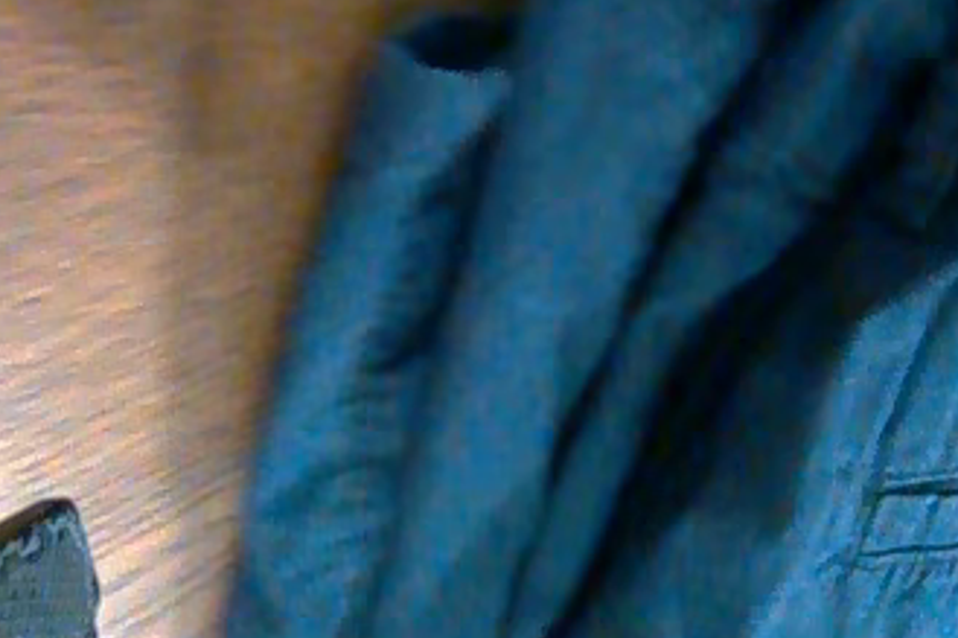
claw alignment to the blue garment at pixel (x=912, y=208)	59 mm right, 5 mm up
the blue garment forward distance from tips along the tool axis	68 mm
